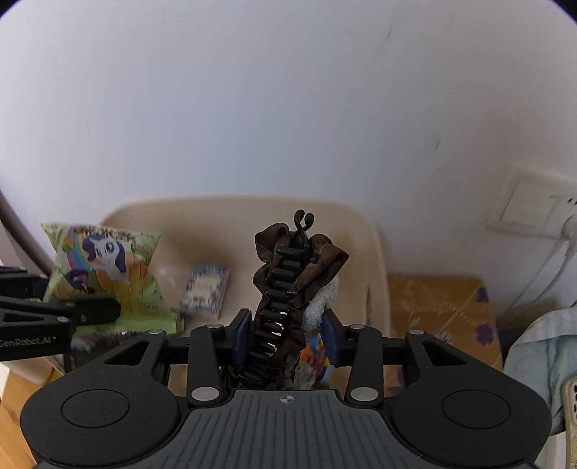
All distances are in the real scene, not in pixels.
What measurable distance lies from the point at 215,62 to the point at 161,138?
3.73 inches

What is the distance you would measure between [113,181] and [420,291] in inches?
15.33

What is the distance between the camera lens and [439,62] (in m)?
0.14

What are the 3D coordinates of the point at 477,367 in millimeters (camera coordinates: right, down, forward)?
(55, 34, 55)

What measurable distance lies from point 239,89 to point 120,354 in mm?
207

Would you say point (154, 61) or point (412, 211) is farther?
point (412, 211)

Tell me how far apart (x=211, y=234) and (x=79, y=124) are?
21.1 cm

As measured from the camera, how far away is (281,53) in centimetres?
16.7

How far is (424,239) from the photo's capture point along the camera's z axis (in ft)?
0.91

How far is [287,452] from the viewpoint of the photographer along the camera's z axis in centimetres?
3.8

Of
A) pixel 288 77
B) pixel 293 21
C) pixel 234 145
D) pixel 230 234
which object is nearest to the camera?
pixel 293 21

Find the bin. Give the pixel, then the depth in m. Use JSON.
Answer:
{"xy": [231, 213], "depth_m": 0.269}

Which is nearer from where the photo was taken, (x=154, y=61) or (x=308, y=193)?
(x=154, y=61)

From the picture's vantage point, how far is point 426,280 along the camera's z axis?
0.29 metres

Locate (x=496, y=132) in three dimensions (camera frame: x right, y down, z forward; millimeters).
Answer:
(194, -106, 167)

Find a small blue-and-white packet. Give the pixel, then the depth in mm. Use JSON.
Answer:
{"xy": [206, 289], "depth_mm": 303}

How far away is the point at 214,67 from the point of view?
0.18 meters

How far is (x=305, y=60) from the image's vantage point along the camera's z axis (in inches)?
6.65

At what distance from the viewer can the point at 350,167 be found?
232 millimetres

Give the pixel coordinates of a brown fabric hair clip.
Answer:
(289, 281)
